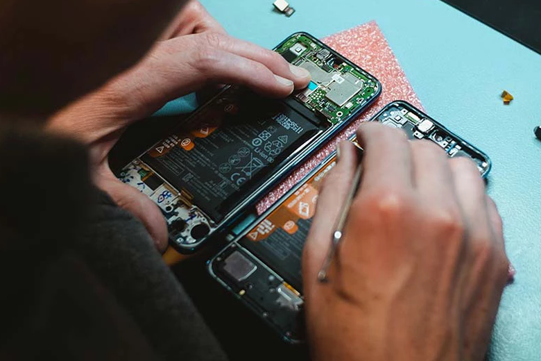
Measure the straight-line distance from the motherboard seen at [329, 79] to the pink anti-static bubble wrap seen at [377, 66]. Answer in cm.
Close to 3.9 centimeters.

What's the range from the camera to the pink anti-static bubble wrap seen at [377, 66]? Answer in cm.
Its depth is about 52.2 centimeters.

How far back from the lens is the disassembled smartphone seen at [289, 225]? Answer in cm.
44.1 centimeters.

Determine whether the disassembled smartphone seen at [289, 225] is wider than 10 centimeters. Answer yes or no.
No

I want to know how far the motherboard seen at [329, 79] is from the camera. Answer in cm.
50.0 centimeters.

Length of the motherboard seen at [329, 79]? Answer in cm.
Roughly 5.9 centimeters.

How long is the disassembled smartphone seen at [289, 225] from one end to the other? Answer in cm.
That's around 13.8 centimeters.

